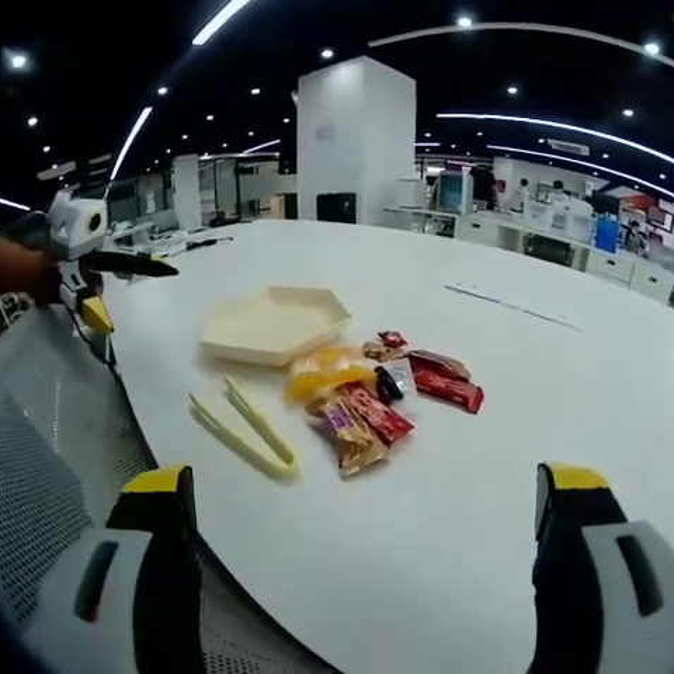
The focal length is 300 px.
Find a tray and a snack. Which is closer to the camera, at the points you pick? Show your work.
Tray: at (280, 323), depth ≈ 42.8 cm
Snack: at (464, 393), depth ≈ 28.5 cm
Depths: 28.5 < 42.8
Answer: snack
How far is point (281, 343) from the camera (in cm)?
38.1
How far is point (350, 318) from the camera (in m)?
0.382
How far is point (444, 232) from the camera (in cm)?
330.4
